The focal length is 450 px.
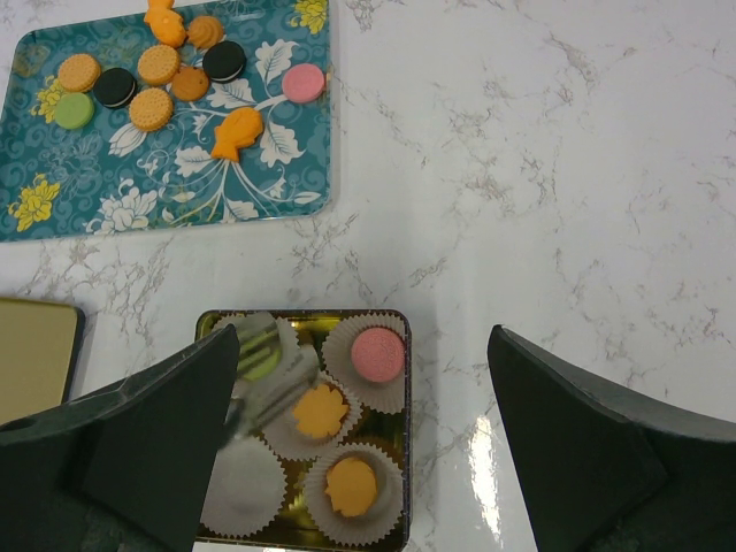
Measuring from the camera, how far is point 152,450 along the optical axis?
0.091m

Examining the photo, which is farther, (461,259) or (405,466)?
(461,259)

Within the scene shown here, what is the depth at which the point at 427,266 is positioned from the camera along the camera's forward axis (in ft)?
1.307

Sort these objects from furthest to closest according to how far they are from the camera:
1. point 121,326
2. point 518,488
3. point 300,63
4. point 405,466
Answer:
point 300,63 → point 121,326 → point 518,488 → point 405,466

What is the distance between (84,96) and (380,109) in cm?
32.9

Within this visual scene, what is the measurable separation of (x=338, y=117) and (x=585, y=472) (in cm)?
42.0

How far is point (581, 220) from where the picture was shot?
0.388 m

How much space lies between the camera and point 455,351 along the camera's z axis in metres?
0.376

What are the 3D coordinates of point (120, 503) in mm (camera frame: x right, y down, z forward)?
(-44, 40, 79)

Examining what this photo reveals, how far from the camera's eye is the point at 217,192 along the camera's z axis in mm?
444

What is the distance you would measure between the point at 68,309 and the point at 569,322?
0.460 metres

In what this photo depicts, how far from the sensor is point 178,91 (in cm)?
47.6

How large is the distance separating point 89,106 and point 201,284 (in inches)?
9.84

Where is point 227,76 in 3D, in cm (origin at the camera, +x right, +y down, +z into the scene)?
(-14.5, -21.0, 46.7)

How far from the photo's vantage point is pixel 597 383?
95 mm

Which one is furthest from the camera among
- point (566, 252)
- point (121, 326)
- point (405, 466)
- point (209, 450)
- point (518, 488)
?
point (121, 326)

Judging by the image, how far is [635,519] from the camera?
0.069 m

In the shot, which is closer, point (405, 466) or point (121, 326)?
point (405, 466)

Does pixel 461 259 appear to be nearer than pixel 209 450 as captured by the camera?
No

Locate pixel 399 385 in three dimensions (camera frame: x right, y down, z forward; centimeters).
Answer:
(2.7, 8.6, 35.6)

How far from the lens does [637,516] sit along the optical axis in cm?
6.9

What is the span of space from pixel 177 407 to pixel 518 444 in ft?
0.290

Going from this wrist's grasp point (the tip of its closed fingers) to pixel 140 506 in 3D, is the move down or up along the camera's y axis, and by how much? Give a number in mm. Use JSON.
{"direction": "down", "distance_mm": 24}

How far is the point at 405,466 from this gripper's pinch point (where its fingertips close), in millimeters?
208

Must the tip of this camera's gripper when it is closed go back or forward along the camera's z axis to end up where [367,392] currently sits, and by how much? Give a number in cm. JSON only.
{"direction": "forward", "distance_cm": 20.7}

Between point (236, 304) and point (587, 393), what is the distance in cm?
36.6

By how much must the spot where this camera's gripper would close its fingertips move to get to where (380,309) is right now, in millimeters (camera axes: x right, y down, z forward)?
(13, 5, 209)
